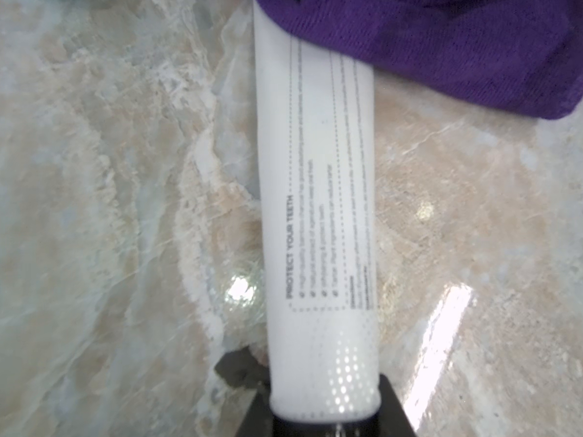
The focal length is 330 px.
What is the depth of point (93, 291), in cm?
10.1
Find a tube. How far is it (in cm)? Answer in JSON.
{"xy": [314, 86], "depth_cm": 11.1}
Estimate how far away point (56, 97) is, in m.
0.114
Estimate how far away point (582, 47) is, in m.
0.119
